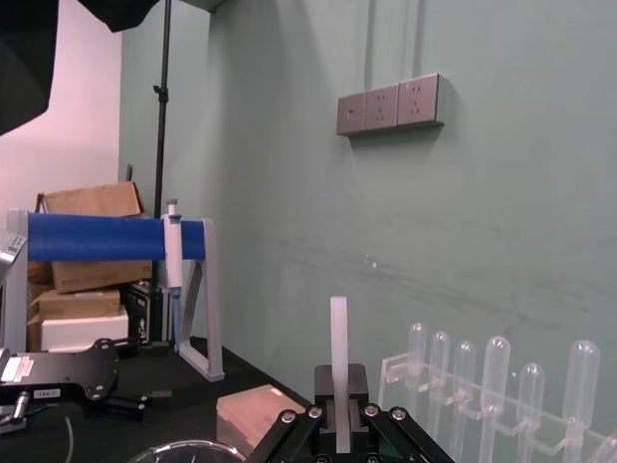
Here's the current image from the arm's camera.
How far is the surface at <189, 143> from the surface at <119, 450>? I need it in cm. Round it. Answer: around 134 centimetres
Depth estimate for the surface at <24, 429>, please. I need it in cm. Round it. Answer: around 49 centimetres
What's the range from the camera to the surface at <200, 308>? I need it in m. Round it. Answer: around 1.51 metres
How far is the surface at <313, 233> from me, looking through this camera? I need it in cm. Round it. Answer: around 103 centimetres
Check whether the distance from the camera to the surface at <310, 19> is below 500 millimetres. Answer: no
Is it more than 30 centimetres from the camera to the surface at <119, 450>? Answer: yes
